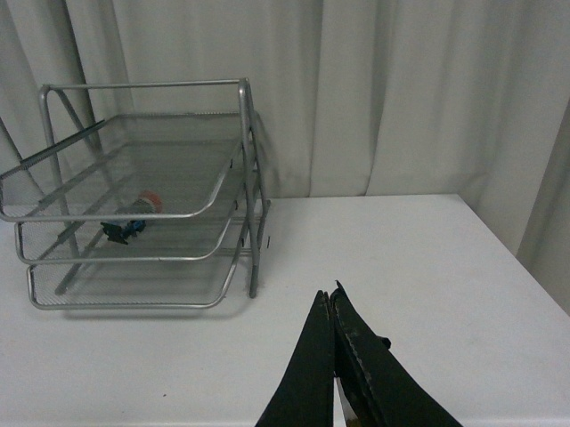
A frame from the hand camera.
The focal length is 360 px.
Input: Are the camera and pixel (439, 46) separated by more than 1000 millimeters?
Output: no
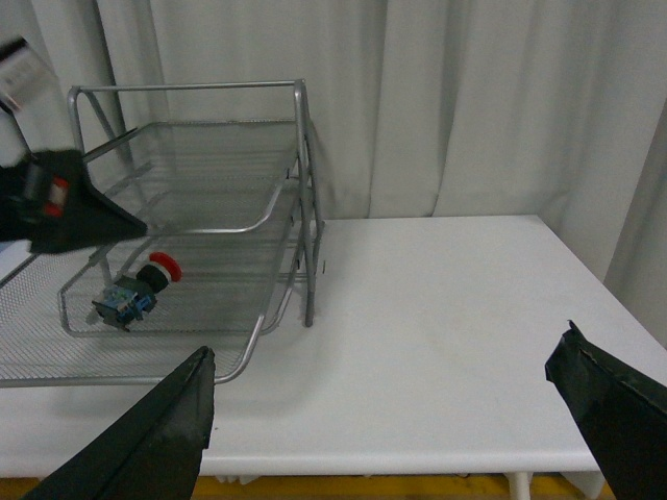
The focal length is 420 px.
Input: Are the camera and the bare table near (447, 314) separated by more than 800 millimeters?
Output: no
